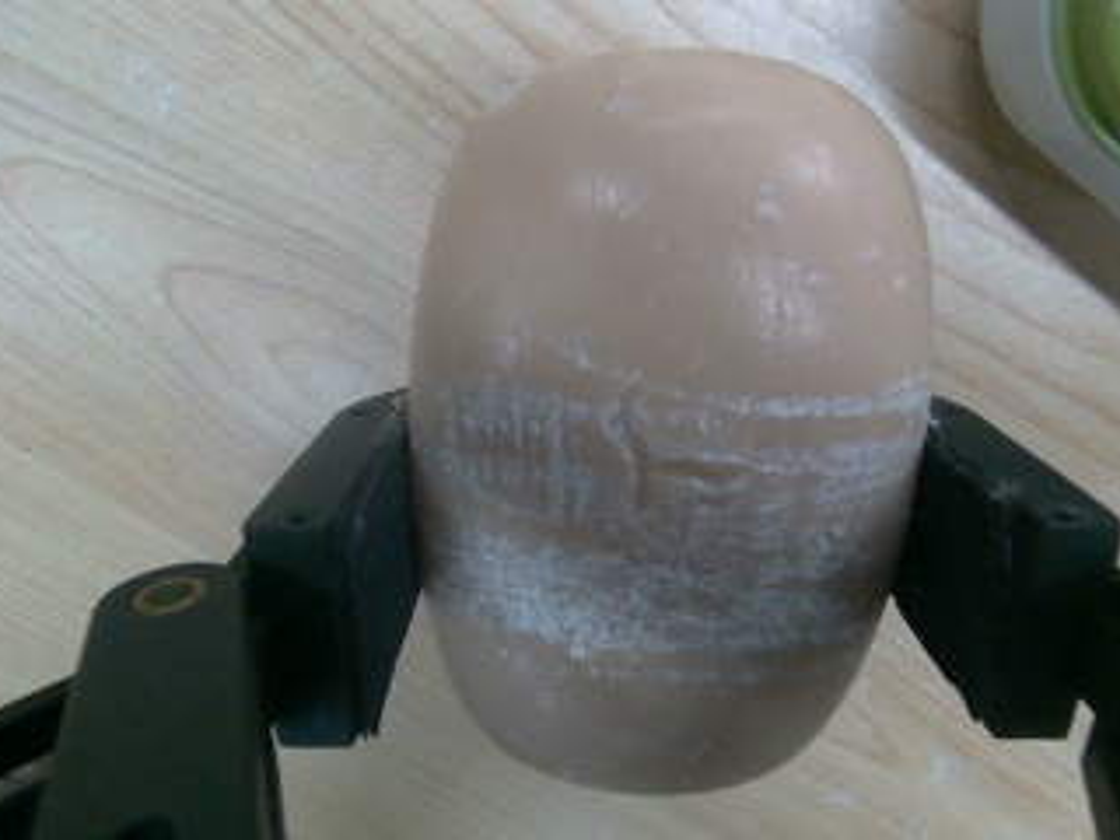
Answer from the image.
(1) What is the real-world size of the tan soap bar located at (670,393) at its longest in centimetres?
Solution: Approximately 7.5 cm.
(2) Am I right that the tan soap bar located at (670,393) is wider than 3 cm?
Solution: yes
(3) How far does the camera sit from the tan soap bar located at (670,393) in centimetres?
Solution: Maybe 6.8 cm.
